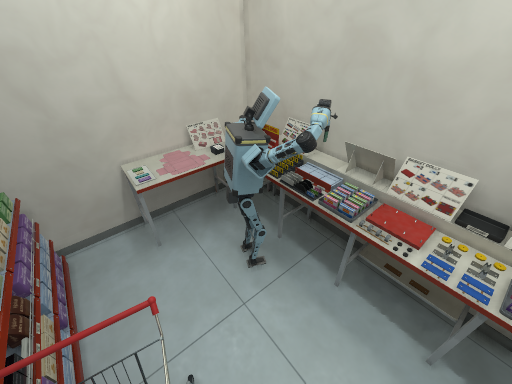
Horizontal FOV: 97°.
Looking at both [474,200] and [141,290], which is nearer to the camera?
[474,200]

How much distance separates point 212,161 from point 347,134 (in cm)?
136.7

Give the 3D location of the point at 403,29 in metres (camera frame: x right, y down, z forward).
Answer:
(0.955, -1.052, 1.462)

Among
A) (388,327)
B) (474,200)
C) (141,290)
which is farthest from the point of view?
(141,290)

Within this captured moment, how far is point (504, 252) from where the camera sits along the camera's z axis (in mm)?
1311

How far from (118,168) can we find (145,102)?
2.462 feet

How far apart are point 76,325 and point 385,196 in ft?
8.899

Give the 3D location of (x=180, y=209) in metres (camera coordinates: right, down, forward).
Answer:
(-1.024, 0.237, 3.062)

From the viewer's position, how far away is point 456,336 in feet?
4.504

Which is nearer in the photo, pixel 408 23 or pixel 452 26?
pixel 452 26

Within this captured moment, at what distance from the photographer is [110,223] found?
2617 mm

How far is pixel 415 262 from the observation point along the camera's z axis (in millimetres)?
1349

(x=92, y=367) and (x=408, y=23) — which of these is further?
(x=92, y=367)

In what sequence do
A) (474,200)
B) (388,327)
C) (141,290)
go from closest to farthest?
(474,200) < (388,327) < (141,290)

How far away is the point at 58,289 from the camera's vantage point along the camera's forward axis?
186.5 centimetres

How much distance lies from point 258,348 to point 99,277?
1.687 m

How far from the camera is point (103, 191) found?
7.915 feet

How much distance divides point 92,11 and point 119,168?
133.9 centimetres

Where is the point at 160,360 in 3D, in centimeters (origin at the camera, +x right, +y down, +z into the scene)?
(-70.3, 124.1, 166.3)

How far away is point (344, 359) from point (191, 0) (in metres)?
3.321

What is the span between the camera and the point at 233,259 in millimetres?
2381

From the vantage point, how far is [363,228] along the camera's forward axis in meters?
1.583

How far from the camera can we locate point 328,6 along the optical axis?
69.63 inches
